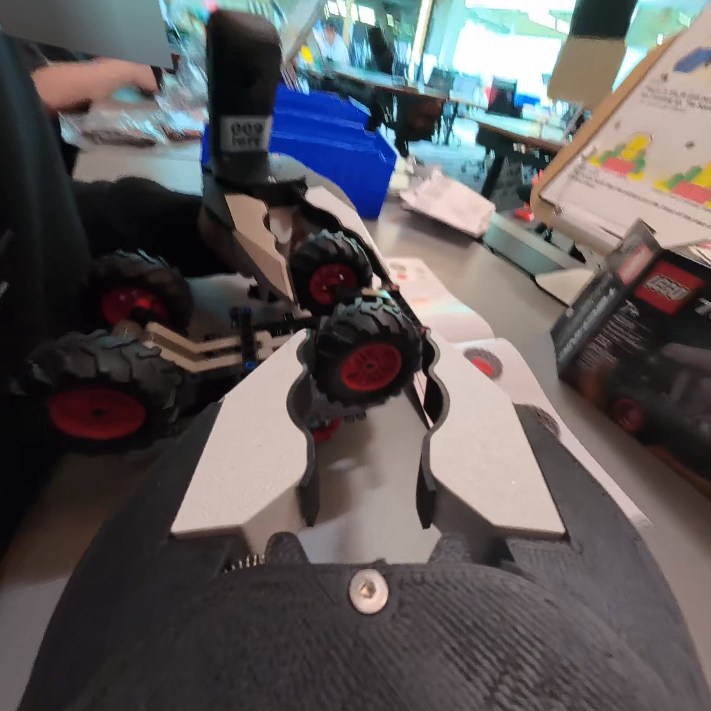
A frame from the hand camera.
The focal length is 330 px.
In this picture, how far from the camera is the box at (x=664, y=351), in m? 0.248 m.
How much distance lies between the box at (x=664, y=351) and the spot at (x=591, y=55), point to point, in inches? 76.6 in.
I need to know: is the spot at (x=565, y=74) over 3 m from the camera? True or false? False.
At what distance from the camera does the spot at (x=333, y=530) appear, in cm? 19.1 cm.
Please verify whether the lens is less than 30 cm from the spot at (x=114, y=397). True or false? True.
